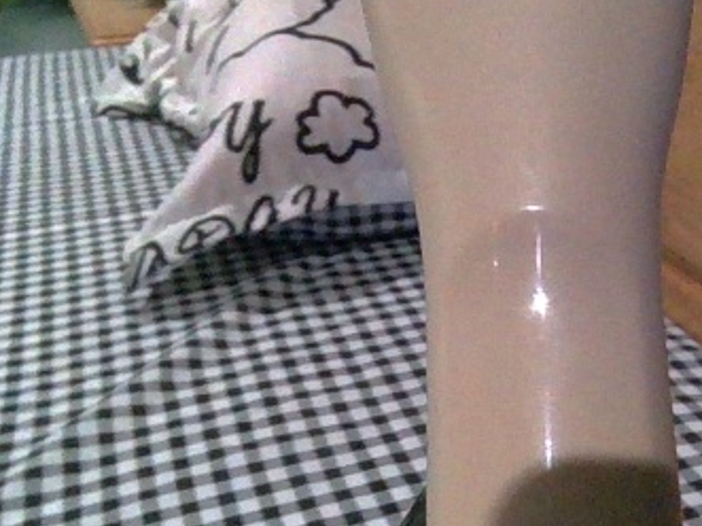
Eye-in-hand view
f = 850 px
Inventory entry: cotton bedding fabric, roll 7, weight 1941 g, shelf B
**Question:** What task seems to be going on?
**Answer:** Unclear; no task is plainly visible

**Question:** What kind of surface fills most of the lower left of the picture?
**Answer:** It is a cloth with a black-and-white checkered pattern.

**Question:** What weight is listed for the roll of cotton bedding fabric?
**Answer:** The listed weight is 1941 g.

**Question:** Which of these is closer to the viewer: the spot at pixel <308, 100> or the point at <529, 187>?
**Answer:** The point at <529, 187>.

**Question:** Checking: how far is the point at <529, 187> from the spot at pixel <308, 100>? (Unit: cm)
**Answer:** Roughly 66.0 cm.

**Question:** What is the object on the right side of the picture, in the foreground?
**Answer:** A smooth, shiny beige limb-like object

